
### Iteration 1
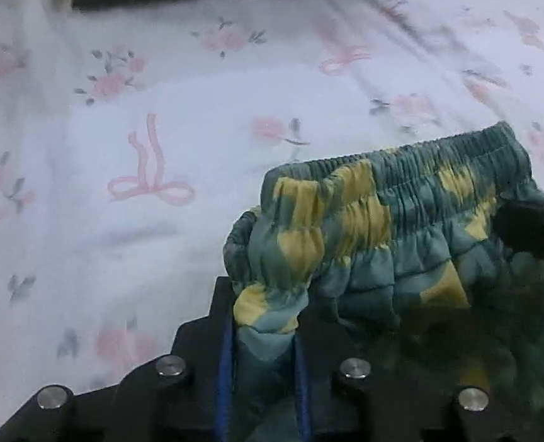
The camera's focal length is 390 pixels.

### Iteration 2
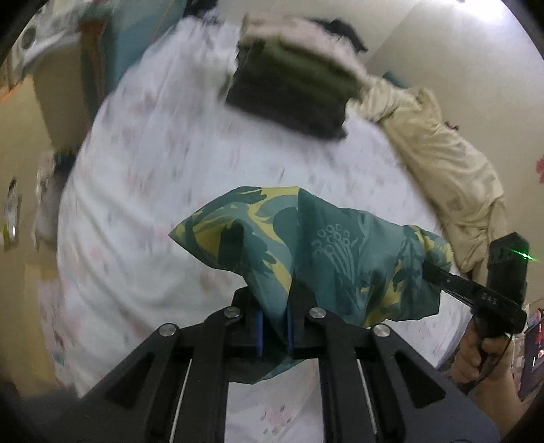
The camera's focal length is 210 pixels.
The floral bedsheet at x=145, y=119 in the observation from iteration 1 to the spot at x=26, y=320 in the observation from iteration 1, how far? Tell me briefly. About 5.6 inches apart.
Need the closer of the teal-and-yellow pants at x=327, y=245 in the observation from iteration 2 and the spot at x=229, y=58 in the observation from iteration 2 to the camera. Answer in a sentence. The teal-and-yellow pants at x=327, y=245 in the observation from iteration 2 is nearer.
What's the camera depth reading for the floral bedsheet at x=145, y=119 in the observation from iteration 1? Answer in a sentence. It's about 9.1 inches away.
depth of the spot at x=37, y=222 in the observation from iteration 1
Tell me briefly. Roughly 7.7 inches.
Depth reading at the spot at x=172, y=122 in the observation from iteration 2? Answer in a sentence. It's 12.6 inches away.
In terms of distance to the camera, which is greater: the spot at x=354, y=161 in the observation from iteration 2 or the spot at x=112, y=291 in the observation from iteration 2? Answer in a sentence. The spot at x=354, y=161 in the observation from iteration 2 is further.
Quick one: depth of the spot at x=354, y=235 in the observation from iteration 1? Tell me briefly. Somewhere near 4.6 inches.
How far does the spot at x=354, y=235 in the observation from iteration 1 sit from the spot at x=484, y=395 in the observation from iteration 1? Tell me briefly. 2.4 inches or so.
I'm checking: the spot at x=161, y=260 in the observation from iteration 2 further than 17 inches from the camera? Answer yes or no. No
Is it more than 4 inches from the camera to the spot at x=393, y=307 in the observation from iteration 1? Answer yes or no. Yes
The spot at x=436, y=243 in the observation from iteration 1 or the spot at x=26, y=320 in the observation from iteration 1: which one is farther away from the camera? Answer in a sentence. The spot at x=26, y=320 in the observation from iteration 1 is the farther one.
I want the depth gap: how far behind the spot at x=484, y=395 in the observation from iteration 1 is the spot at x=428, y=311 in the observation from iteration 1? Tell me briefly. Something like 2.6 inches.
